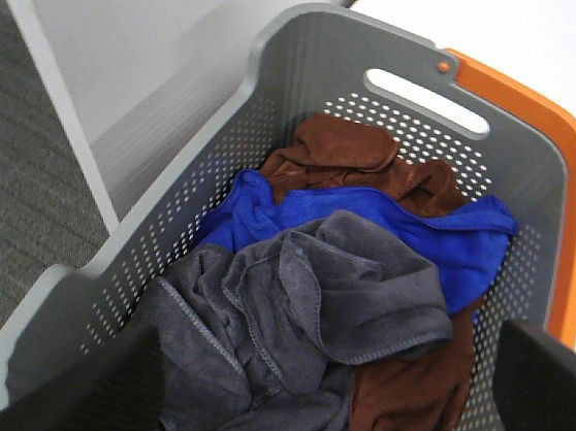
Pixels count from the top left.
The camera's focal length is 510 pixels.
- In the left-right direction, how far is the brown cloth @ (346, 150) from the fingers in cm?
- 2 centimeters to the right
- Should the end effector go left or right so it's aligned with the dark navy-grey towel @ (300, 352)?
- left
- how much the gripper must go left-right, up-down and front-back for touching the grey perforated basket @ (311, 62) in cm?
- 1 centimeter to the left, 5 centimeters up, 37 centimeters forward
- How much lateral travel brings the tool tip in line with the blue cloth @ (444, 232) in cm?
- 11 centimeters to the right
